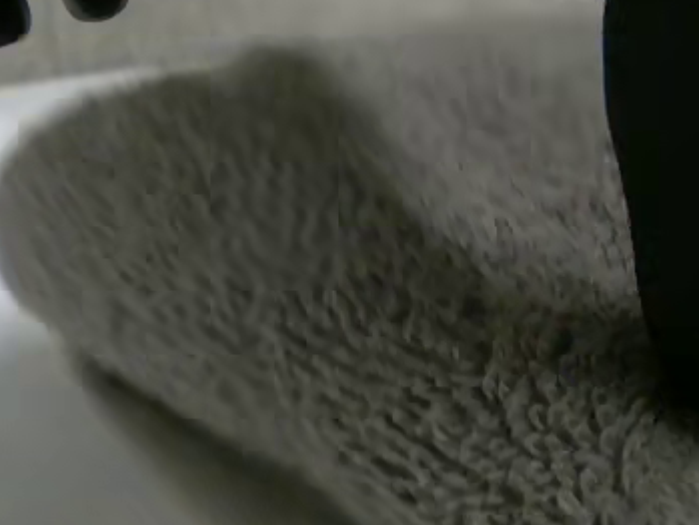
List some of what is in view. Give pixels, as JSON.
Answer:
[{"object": "towel", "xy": [359, 381]}]

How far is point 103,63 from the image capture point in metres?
0.65

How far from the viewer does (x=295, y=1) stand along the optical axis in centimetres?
71.2

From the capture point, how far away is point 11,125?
1.691 ft

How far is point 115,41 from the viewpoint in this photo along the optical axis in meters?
0.65
